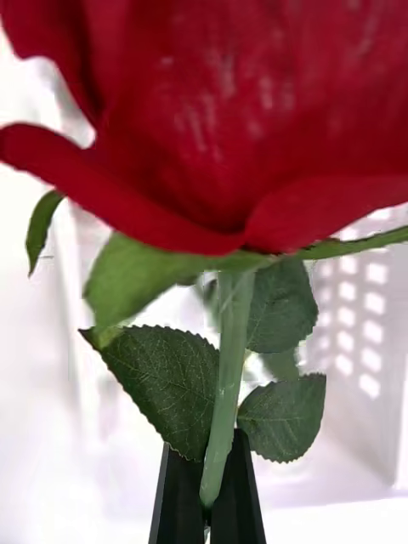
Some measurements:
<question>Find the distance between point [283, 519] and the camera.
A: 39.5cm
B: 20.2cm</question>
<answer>A</answer>
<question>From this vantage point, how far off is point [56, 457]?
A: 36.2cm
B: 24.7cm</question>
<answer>A</answer>
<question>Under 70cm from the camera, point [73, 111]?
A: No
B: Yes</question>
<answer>B</answer>
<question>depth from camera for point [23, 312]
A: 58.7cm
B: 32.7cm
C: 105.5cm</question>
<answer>B</answer>
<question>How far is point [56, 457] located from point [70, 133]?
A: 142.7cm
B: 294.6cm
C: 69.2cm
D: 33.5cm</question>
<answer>D</answer>
